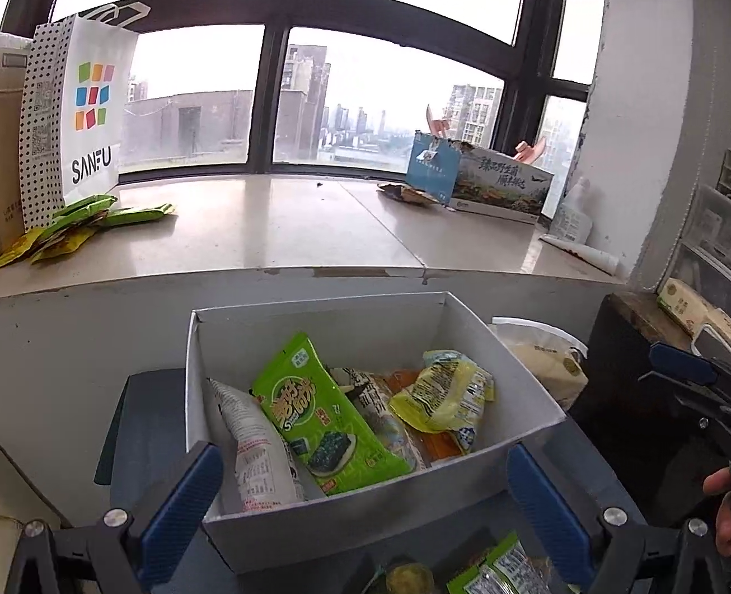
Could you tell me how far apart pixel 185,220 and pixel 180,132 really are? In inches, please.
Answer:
17
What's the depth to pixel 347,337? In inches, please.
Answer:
15
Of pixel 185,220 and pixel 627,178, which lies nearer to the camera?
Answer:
pixel 185,220
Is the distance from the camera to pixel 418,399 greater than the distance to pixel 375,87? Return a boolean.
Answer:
False
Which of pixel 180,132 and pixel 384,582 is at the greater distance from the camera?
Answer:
pixel 180,132
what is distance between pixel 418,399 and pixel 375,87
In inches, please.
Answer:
33
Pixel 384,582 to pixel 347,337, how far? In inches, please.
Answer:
10
